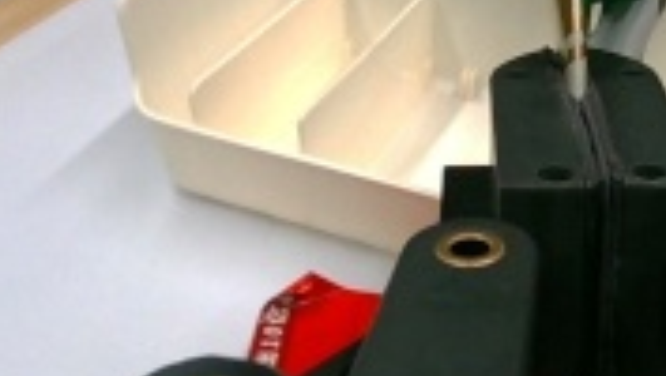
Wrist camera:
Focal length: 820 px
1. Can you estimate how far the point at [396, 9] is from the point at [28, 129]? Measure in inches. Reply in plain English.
The segment joining the point at [28, 129] and the point at [396, 9] has a length of 7.7 inches.
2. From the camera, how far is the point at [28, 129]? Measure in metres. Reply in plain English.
The camera sees the point at [28, 129] at a depth of 0.452 metres.
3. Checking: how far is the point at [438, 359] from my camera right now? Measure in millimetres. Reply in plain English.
The point at [438, 359] is at a depth of 63 millimetres.
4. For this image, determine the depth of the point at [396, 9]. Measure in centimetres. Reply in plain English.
The distance between the lens and the point at [396, 9] is 43.1 centimetres.
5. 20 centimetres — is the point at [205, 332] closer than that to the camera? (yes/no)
No
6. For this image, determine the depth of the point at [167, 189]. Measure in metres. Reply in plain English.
The point at [167, 189] appears at a camera distance of 0.409 metres.
